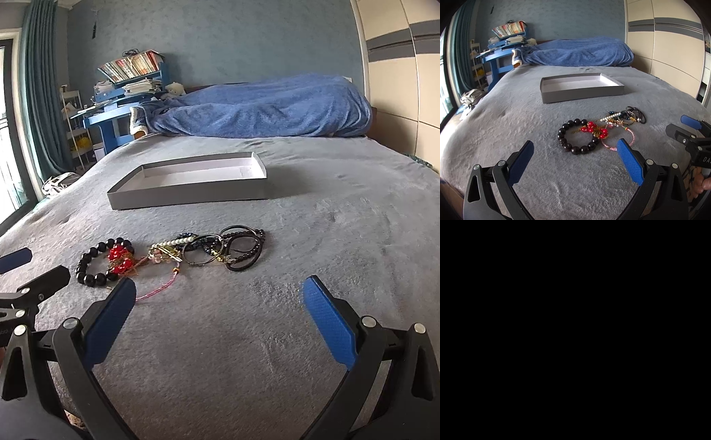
The range offset of the spot at pixel (625,62) beyond the spot at pixel (564,150) is 82 cm.
The range offset of the grey bed at (508,118) beyond the spot at pixel (580,175) is 11 cm.
The range offset of the spot at pixel (633,45) beyond the spot at pixel (565,140) is 130 cm.
The range offset of the spot at pixel (654,60) beyond the spot at pixel (610,91) is 77 cm.
